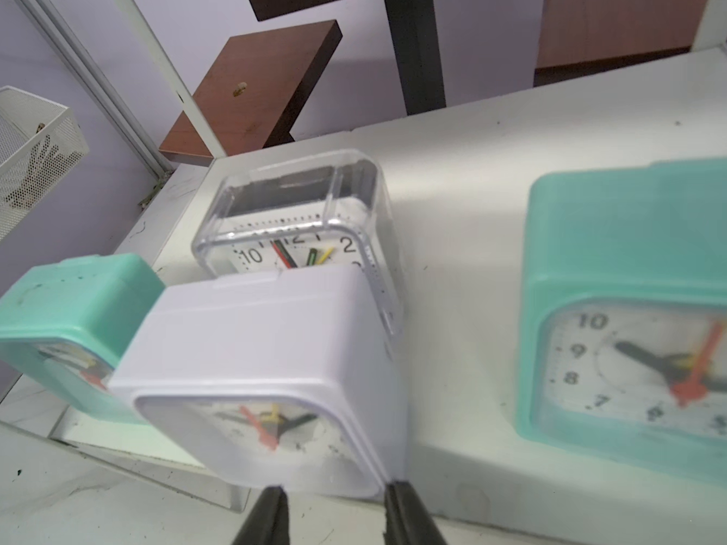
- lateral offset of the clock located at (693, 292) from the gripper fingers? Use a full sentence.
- Taken left-right from the claw, the clock located at (693, 292) is located 5 cm to the right.
